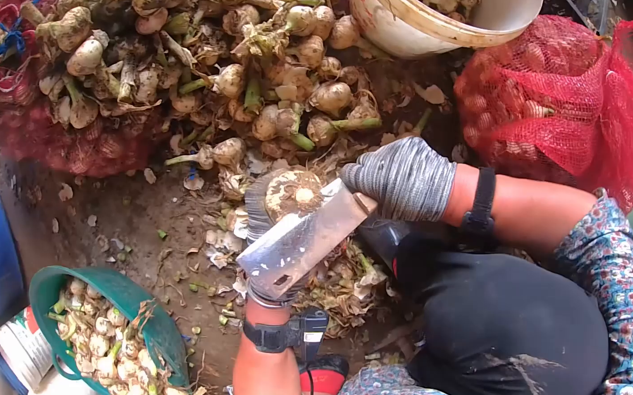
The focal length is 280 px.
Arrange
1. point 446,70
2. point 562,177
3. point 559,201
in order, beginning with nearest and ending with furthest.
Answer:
point 559,201 < point 562,177 < point 446,70

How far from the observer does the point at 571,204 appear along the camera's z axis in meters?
0.198

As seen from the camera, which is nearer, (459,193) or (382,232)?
(459,193)

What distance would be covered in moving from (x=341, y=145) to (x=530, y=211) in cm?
32.5

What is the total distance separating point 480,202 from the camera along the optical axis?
0.250 m

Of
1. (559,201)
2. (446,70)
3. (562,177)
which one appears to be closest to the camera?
(559,201)

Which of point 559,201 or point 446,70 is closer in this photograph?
point 559,201

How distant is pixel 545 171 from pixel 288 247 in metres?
0.393

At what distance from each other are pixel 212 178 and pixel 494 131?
0.486 m

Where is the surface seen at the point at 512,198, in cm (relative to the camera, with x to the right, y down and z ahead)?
(20.3, 0.1, 23.4)

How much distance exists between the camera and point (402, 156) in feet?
0.884

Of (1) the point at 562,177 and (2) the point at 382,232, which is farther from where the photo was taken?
(2) the point at 382,232

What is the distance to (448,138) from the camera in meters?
0.488

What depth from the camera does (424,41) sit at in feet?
1.015

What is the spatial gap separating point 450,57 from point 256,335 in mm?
565

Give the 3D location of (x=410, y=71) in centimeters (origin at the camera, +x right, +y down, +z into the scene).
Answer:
(17.2, -23.7, 45.4)

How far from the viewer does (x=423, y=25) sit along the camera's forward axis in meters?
0.237

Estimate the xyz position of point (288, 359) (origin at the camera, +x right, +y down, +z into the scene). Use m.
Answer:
(-0.039, 0.199, 0.295)

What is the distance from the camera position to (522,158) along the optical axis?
302 mm

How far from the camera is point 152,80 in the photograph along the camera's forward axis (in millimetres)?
301

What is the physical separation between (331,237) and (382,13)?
0.923 ft

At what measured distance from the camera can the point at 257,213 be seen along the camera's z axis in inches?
11.03

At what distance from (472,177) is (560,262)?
14.2 cm
